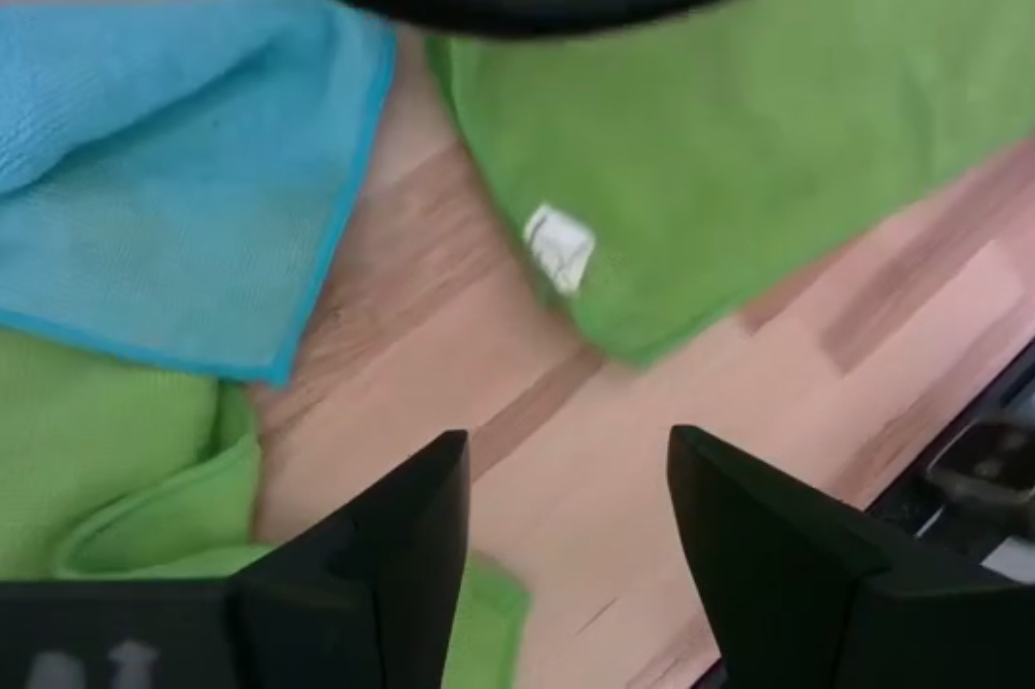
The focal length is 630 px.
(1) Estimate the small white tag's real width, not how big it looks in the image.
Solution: 26 mm
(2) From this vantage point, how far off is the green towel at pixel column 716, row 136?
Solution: 257 mm
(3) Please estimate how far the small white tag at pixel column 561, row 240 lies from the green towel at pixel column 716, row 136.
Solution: 83 mm
